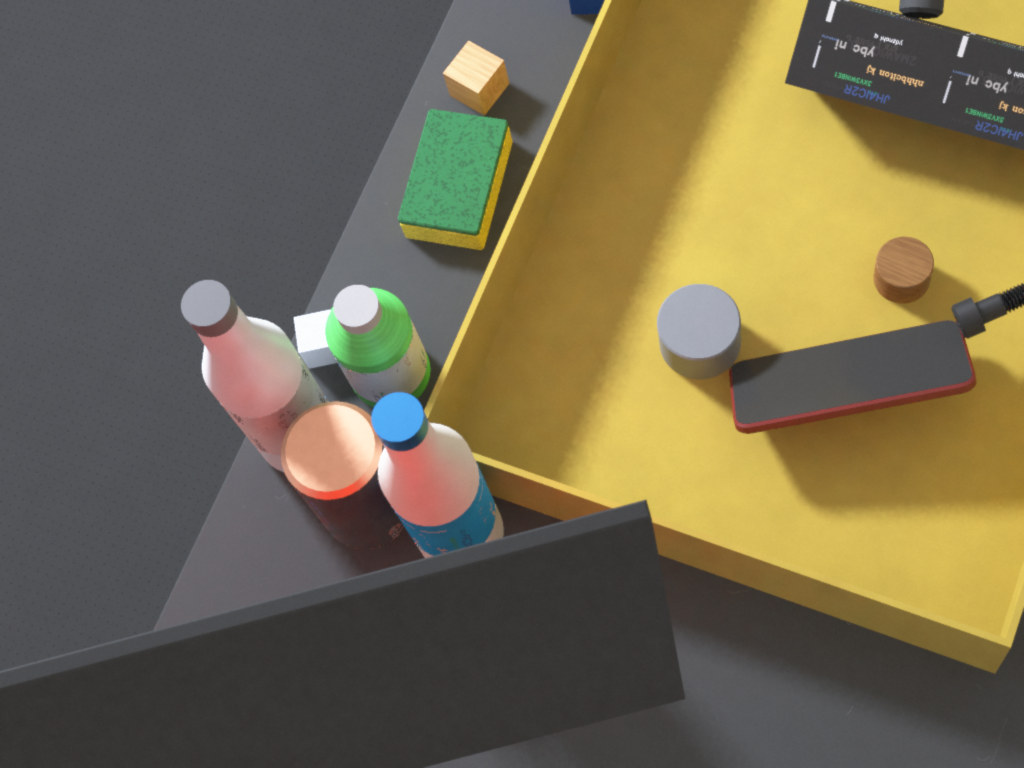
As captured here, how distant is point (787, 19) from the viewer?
4.329 feet

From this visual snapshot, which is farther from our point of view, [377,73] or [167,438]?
[377,73]

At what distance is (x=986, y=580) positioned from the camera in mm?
1147

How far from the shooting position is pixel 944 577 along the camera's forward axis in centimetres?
115.1

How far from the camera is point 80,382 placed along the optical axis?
2233mm

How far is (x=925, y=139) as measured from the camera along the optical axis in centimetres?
126.9

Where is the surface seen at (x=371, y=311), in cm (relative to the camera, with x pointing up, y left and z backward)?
(4.7, 9.2, -114.6)

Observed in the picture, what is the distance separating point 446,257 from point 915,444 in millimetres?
362

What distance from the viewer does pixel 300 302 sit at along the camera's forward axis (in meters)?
2.23

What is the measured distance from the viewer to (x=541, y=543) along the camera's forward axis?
2.234ft

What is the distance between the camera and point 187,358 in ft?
7.30

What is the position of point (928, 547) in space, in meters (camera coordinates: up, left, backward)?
(-0.108, -0.276, -1.160)

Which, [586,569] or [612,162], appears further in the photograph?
[612,162]

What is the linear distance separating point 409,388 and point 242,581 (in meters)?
0.18

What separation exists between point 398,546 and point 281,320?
105.8cm

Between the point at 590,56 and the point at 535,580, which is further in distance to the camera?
the point at 590,56
